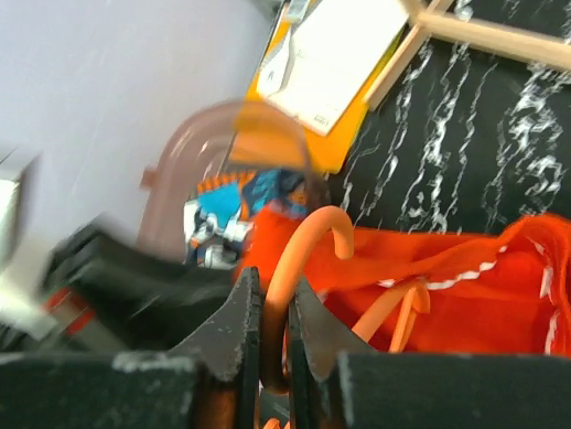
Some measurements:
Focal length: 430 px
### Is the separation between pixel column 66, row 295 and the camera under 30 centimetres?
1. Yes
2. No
1

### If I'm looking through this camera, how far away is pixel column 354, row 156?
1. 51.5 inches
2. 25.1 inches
2

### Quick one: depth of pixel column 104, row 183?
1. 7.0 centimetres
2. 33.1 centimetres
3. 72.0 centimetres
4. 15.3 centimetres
3

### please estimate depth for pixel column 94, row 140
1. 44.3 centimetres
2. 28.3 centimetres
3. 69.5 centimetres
3

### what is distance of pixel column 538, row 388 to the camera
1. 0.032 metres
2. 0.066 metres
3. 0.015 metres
1

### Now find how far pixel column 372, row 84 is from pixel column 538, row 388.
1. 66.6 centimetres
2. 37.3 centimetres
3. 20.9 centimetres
1

